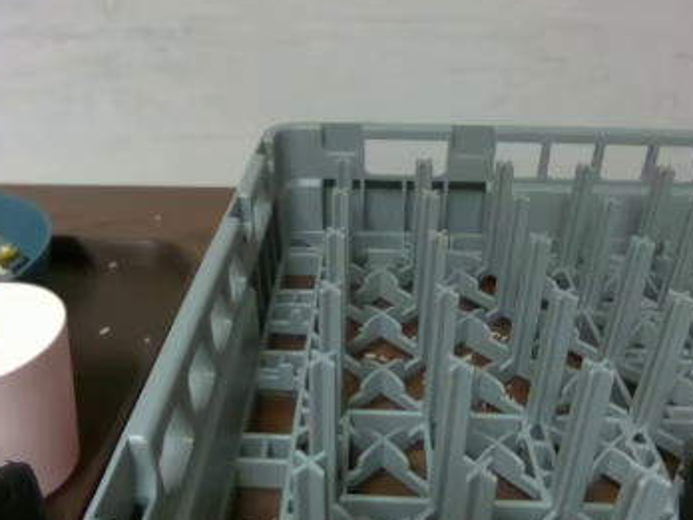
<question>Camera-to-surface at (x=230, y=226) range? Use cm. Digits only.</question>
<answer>32.8</answer>
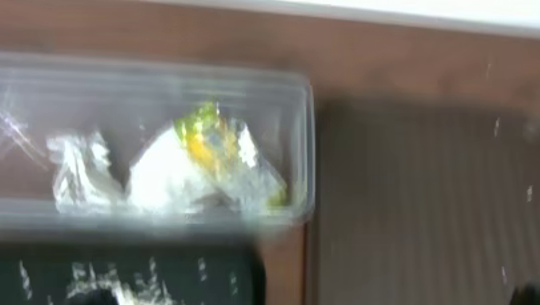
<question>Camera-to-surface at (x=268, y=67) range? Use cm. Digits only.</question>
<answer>51.2</answer>
